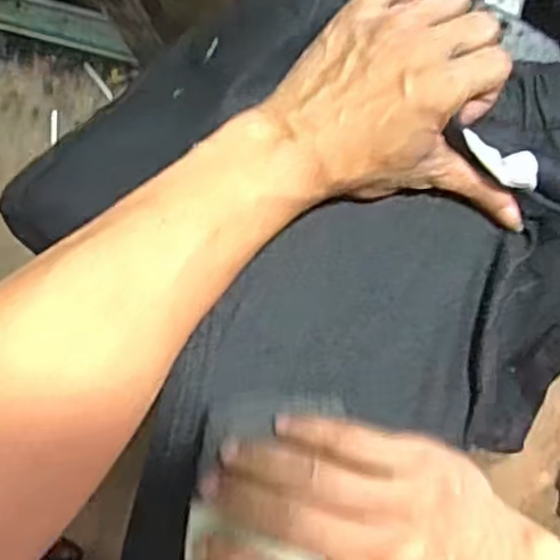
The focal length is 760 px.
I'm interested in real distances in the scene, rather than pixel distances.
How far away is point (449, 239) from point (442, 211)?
0.055 ft

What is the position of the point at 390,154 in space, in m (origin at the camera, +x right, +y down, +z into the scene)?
(0.057, -0.065, 0.380)

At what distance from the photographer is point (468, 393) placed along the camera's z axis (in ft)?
1.42

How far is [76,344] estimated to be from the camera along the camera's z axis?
0.27 m

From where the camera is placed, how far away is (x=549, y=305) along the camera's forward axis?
1.29m

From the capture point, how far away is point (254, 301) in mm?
432

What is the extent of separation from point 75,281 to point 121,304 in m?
0.02

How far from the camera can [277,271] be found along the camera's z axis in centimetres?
43.0

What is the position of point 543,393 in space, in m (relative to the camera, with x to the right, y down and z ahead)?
(0.493, 0.207, 1.412)

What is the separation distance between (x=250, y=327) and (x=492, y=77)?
0.19 meters

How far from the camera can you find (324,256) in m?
0.43

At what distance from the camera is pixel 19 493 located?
0.841 ft

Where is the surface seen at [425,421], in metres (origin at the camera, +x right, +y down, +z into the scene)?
(0.083, 0.078, 0.435)

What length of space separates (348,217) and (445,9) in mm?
126

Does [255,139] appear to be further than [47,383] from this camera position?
Yes

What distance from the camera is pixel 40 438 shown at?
25.7 centimetres

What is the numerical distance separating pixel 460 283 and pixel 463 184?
0.06 m

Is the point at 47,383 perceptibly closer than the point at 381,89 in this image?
Yes

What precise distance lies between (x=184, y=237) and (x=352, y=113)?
111 millimetres

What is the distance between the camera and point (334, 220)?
42.5 centimetres
